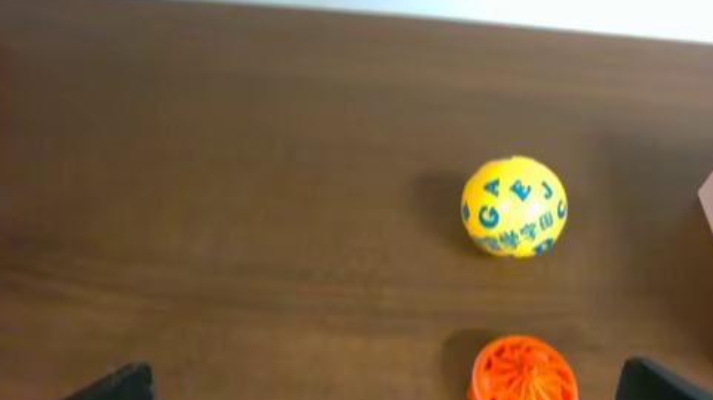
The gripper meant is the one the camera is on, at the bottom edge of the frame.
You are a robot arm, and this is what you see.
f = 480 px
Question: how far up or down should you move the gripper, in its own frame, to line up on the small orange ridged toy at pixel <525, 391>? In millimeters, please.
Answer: Down by 111 mm.

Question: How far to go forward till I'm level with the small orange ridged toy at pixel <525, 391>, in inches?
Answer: 4.1 in.

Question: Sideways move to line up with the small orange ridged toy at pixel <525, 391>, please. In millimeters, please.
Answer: Right by 66 mm.

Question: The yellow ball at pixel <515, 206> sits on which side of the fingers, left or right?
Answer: Right.

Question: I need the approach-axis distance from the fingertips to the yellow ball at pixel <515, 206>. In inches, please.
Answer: 7.1 in.

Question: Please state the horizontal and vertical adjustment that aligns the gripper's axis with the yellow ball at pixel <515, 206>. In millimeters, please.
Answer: Right by 70 mm, then down by 45 mm.

